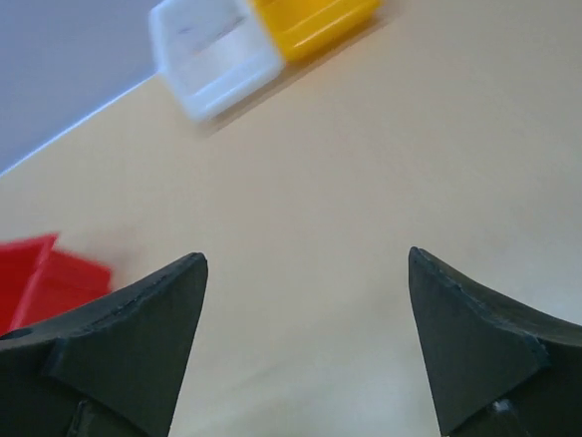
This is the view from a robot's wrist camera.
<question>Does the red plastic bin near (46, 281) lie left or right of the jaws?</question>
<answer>Left.</answer>
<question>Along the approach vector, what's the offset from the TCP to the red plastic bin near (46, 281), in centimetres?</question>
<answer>9.5 cm.</answer>
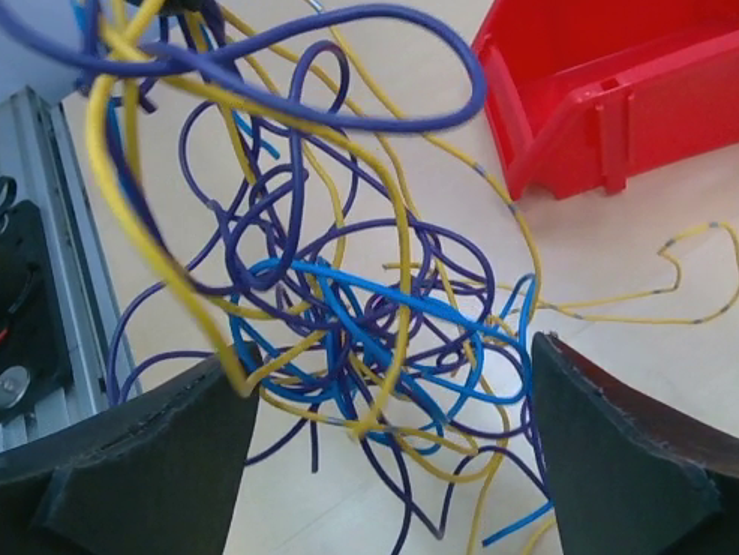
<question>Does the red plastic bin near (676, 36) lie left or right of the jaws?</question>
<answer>Right.</answer>
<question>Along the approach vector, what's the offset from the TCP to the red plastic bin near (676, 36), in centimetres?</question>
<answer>27.5 cm.</answer>
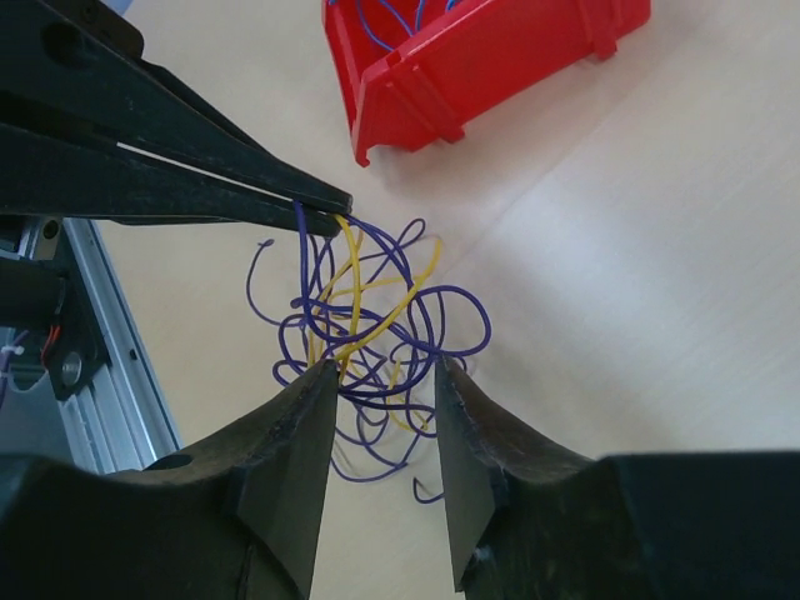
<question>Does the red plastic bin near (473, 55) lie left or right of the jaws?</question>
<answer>Right.</answer>
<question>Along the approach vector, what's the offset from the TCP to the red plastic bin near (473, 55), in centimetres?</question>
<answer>16.5 cm.</answer>
